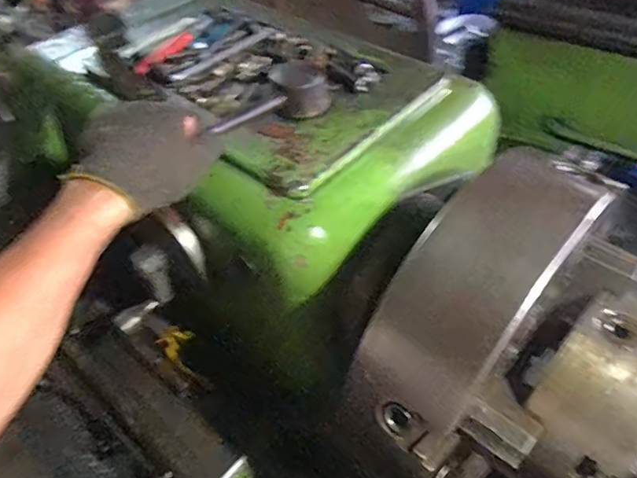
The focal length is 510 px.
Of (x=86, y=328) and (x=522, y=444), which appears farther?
(x=86, y=328)

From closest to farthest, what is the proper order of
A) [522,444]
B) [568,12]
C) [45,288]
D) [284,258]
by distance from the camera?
[45,288], [522,444], [284,258], [568,12]

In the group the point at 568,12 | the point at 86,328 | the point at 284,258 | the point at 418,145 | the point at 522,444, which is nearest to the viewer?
the point at 522,444

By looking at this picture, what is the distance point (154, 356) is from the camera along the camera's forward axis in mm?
856

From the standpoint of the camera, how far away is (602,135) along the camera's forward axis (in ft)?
5.243

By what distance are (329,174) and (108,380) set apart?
0.560 metres

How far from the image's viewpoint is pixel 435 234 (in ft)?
1.428

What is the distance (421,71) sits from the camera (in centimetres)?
62.7

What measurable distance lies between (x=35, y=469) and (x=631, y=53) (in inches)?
67.35

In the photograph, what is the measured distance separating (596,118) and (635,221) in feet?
1.123

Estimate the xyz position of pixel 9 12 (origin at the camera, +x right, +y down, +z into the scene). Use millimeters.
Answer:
(-1178, -865, 1933)

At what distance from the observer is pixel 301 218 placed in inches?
20.06

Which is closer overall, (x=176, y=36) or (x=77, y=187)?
(x=77, y=187)

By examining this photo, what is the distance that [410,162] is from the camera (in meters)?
0.592

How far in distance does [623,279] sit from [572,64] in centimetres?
131.0

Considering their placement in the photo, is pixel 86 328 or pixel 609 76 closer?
pixel 86 328

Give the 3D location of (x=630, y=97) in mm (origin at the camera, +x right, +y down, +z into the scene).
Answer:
(904, -410, 1510)

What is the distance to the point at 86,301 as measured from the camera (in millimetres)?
889

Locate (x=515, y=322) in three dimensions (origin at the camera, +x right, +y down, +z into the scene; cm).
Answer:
(14.7, 6.2, 38.7)

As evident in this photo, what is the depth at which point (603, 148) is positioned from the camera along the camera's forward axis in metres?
1.606

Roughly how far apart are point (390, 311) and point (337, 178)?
0.162 metres

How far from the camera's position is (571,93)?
1575 mm

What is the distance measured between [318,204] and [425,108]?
208mm
